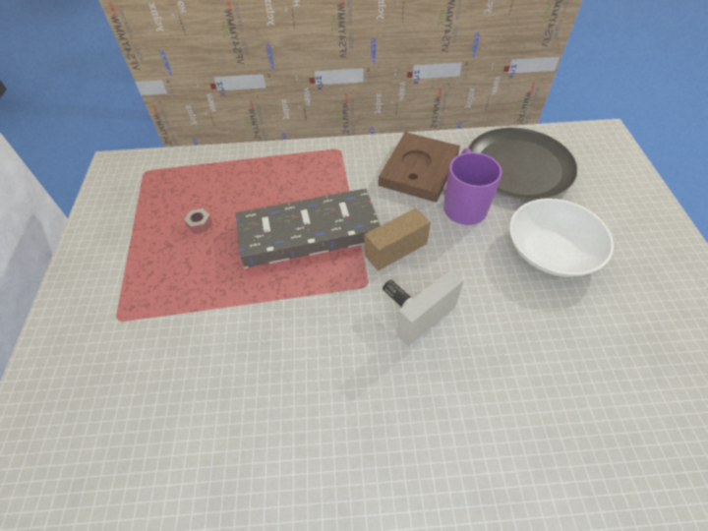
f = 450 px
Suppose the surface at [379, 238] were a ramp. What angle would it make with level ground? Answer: Approximately 0°
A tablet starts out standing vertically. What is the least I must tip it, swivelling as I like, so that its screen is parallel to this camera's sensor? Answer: Approximately 53°
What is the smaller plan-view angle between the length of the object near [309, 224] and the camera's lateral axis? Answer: Approximately 14°
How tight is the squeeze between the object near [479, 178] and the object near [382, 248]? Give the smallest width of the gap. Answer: Approximately 57 mm
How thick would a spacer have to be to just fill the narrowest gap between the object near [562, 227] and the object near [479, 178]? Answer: Approximately 35 mm
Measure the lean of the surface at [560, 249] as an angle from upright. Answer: Approximately 90°
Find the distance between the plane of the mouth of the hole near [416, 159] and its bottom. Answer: Approximately 7 mm
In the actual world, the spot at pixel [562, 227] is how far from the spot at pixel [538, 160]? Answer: Approximately 149 mm
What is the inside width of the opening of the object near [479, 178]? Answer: Approximately 66 mm
